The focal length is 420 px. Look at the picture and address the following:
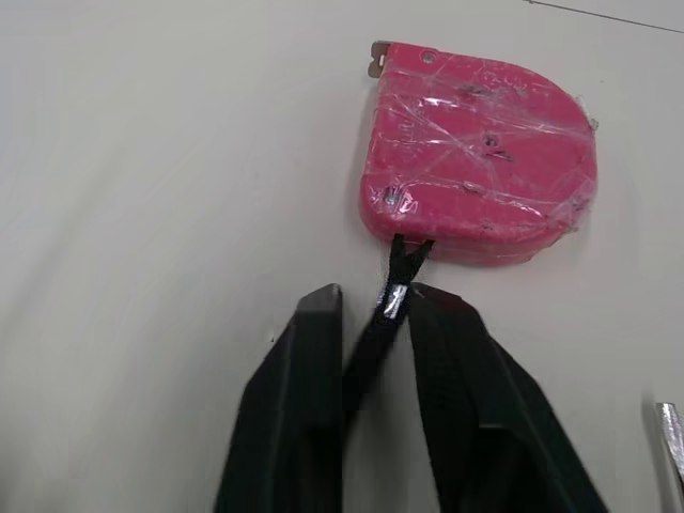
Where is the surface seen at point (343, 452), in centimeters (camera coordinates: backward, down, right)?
(-8.8, 4.1, 0.1)

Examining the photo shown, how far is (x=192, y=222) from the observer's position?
0.385 ft

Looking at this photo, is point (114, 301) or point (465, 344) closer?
point (465, 344)

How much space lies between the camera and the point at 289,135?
5.21 inches

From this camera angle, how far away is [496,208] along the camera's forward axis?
101mm

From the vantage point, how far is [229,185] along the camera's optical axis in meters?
0.123

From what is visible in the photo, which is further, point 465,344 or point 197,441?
point 197,441

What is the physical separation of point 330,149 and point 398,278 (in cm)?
5.2

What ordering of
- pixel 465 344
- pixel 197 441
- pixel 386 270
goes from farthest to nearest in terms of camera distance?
1. pixel 386 270
2. pixel 197 441
3. pixel 465 344

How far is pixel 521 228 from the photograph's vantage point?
99mm

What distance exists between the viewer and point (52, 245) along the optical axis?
11.4cm

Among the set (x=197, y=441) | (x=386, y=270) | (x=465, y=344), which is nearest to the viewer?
(x=465, y=344)

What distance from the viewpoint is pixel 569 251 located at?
11.8cm

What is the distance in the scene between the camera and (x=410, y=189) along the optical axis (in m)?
0.102

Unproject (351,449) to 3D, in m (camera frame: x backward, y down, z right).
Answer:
(-0.088, 0.041, 0.002)

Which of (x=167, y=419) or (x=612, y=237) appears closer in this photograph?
(x=167, y=419)

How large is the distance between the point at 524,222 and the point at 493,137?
0.085 feet

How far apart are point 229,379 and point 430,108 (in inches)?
3.42

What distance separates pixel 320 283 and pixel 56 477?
0.070 meters

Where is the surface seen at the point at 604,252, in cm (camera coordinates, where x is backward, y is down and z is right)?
(-11.7, -0.1, 7.5)

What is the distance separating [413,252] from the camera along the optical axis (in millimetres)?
105

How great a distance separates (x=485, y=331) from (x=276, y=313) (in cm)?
5.3

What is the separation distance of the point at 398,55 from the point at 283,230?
61mm
